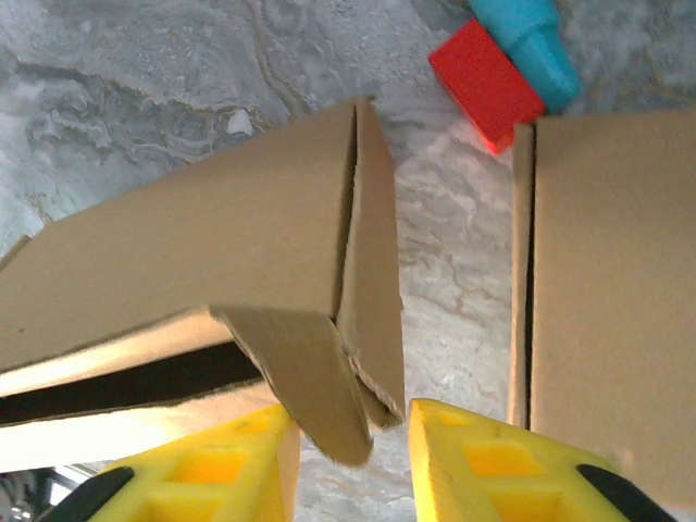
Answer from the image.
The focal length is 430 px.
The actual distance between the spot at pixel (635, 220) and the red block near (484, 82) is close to 9.7 centimetres.
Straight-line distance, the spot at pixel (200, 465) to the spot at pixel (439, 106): 23.1 centimetres.
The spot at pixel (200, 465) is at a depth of 7.2 centimetres.
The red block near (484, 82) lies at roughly 21.1 centimetres from the camera.
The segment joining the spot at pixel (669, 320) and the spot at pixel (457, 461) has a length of 14.5 centimetres.
